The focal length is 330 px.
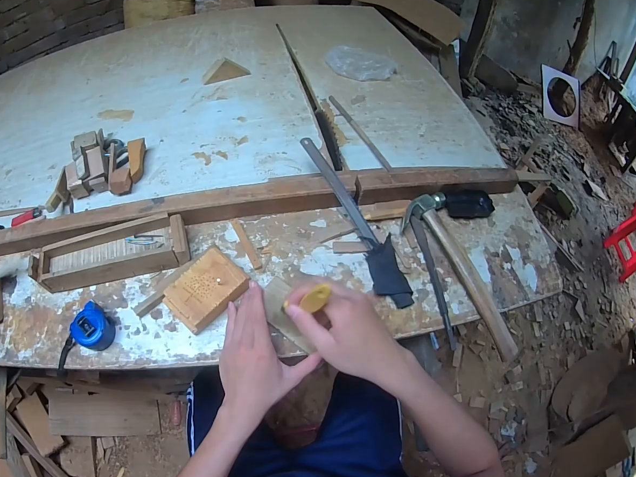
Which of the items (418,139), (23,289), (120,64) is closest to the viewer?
(23,289)

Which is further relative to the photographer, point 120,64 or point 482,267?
point 120,64

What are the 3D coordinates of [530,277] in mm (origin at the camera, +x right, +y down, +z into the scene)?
(424, 65, 548)

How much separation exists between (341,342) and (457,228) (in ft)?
1.200

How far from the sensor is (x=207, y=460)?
340mm

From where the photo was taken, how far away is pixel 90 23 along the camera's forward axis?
132.8cm

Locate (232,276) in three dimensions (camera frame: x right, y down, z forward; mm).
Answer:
(-115, 52, 437)

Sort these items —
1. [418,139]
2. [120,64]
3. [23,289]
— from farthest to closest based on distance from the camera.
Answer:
[120,64] → [418,139] → [23,289]

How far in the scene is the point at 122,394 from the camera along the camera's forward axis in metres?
0.909

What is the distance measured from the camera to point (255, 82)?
29.65 inches

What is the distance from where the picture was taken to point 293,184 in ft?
1.692

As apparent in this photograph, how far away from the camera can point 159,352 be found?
405mm

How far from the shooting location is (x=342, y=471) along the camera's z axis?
0.507 meters

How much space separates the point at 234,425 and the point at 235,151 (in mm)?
481

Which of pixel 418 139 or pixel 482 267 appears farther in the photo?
pixel 418 139

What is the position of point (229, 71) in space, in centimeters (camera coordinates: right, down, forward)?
(-20.3, -42.8, 74.7)

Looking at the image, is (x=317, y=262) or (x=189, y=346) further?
(x=317, y=262)

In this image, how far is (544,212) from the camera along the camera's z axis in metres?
1.765

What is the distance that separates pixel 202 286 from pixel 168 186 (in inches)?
9.22

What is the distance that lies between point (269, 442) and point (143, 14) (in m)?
1.779

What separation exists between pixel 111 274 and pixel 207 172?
257 millimetres

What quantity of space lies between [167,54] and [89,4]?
1212 mm

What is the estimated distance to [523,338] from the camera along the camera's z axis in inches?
52.12
